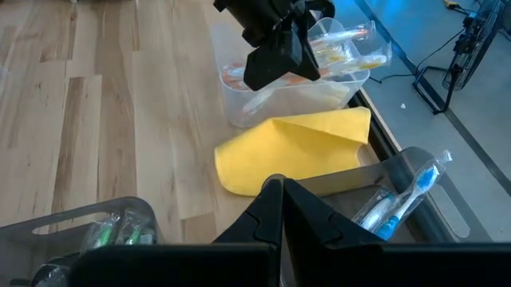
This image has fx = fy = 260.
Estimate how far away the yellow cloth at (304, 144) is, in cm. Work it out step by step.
Physical size ≈ 20.4 cm
Opposite edges: (216, 169), (369, 127)
Apparent size = √((369 - 216)² + (169 - 127)²) = 159 px
Distance from the camera = focal length · physical size / apparent size = 260 · 20.4 / 159 = 33.4 cm
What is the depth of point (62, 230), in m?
0.212
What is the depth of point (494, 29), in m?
1.463
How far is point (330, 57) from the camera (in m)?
0.359
